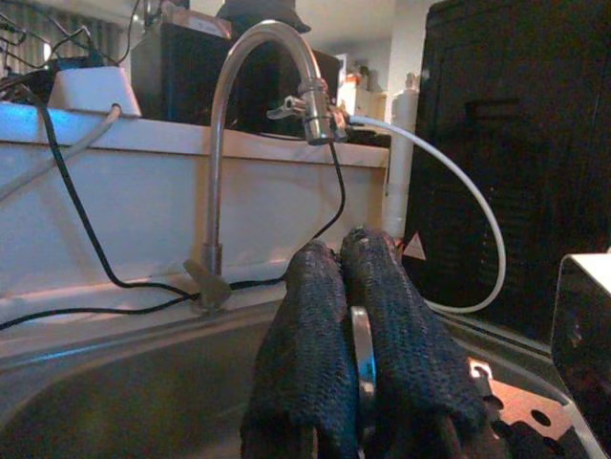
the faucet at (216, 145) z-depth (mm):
474
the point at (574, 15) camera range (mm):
430
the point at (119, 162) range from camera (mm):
450
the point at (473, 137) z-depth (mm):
531
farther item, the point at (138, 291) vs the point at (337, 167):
point at (337, 167)
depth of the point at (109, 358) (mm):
401
